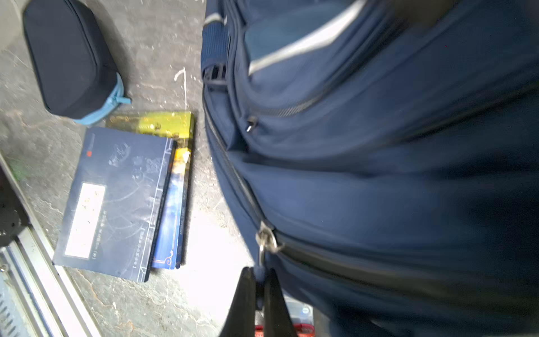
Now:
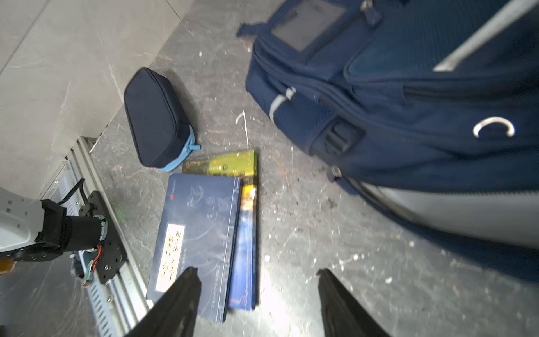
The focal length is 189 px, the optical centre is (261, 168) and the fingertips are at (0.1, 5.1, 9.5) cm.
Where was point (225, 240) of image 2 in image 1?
[152, 202]
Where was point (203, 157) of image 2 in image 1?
[133, 113]
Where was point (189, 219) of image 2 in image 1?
[110, 179]
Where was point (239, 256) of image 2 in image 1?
[166, 218]
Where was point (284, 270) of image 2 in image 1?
[211, 231]
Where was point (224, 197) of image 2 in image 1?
[154, 157]
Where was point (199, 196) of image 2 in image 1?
[124, 155]
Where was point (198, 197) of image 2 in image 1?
[123, 156]
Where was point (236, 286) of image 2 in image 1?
[161, 247]
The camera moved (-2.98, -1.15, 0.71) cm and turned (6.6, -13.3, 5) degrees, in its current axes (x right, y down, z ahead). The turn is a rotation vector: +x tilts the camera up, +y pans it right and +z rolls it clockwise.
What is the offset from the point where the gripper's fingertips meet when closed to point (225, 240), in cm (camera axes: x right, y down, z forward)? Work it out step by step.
Same point in image 1: (152, 202)
Lens distortion: small
Corrected for the turn = (152, 202) rotated by (-6.6, 13.3, -5) degrees = (206, 228)
Parallax in x = 206 - 225 = -19 px
Pixels from centre = 206 - 261 = -55 px
Depth = (focal length * move right - pixels from centre * move ahead) / parallax = (189 * (-2.98) - (-55) * 0.71) / (-19) = (-563.22 - (-39.05)) / (-19) = -524.17 / (-19) = 27.6 cm
Right of the camera: about -5.3 cm
Down from the camera: about 9.8 cm
Offset = (right, down, depth) - fingertips = (-5.3, 9.8, 27.6) - (0.1, 5.1, 9.5) = (-5.4, 4.7, 18.1) cm
Between the fingers? no
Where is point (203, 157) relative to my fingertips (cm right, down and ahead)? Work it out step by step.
Same point in image 1: (133, 113)
Lens distortion: small
Corrected for the turn = (133, 113) rotated by (-6.6, 13.3, -5) degrees = (188, 149)
Parallax in x = 188 - 203 = -15 px
Pixels from centre = 188 - 261 = -73 px
Depth = (focal length * move right - pixels from centre * move ahead) / parallax = (189 * (-2.98) - (-73) * 0.71) / (-15) = (-563.22 - (-51.83)) / (-15) = -511.39 / (-15) = 34.1 cm
Right of the camera: about -10.5 cm
Down from the camera: about -1.8 cm
Offset = (right, down, depth) - fingertips = (-10.5, -1.8, 34.1) - (0.1, 5.1, 9.5) = (-10.6, -6.9, 24.6) cm
Between the fingers? no
